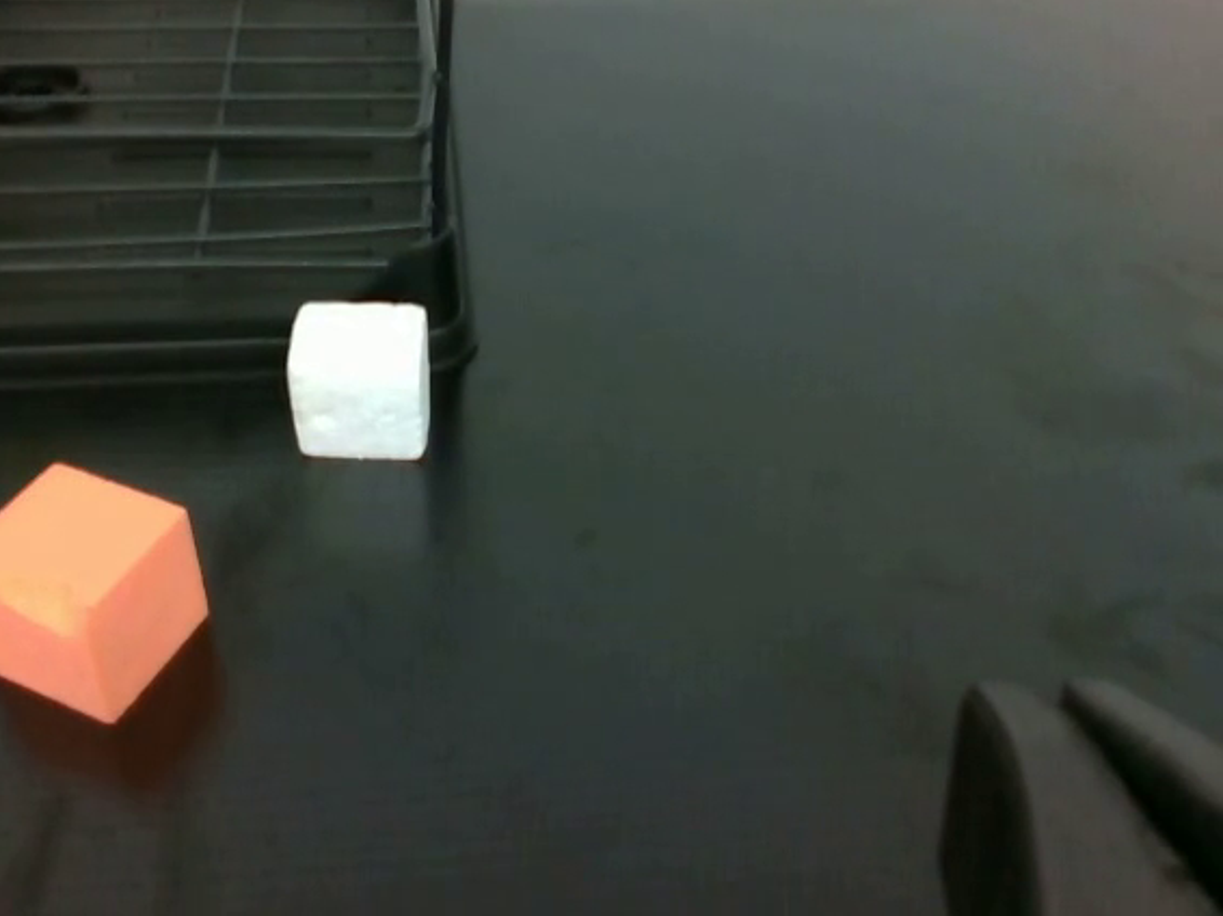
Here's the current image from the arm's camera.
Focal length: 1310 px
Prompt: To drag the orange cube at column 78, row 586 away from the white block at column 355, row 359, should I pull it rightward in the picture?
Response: No.

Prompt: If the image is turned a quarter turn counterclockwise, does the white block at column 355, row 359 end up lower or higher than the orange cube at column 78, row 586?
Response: Higher.

